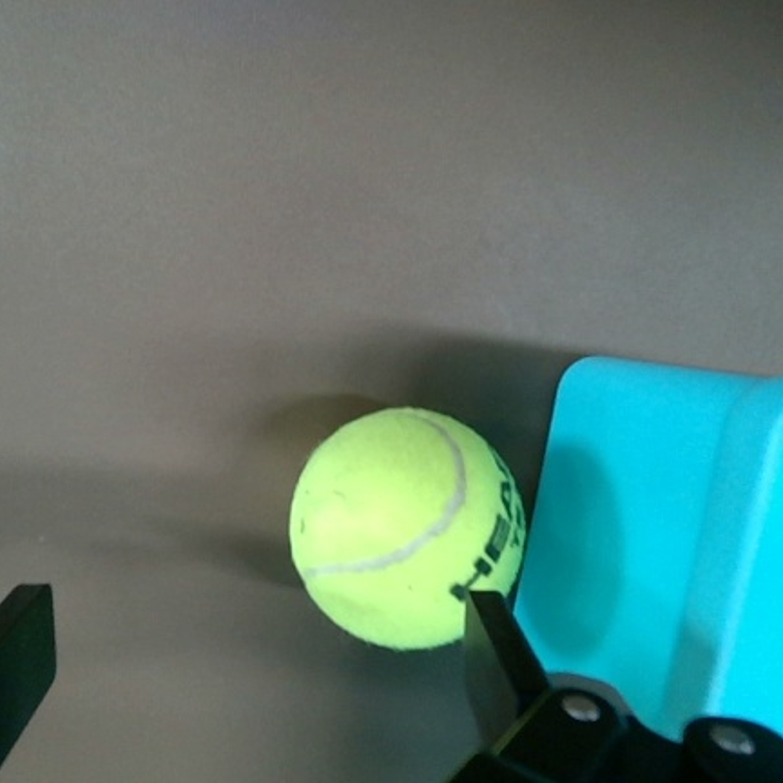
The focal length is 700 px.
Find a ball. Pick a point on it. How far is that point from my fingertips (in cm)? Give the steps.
Where the fingertips would meet: at (264, 606), depth ≈ 16.4 cm
Ball: at (401, 528), depth ≈ 17.0 cm
Ahead = object depth − fingertip depth = 17.0 − 16.4 = 0.6 cm
Right of the fingertips ≈ 3.3 cm
Down from the fingertips ≈ -1.7 cm
Distance = √(ahead² + right² + down²) = √(0.6² + 3.3² + (-1.7)²) = 3.8 cm
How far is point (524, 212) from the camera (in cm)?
23.3
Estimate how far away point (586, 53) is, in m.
0.23
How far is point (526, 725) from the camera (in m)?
0.10
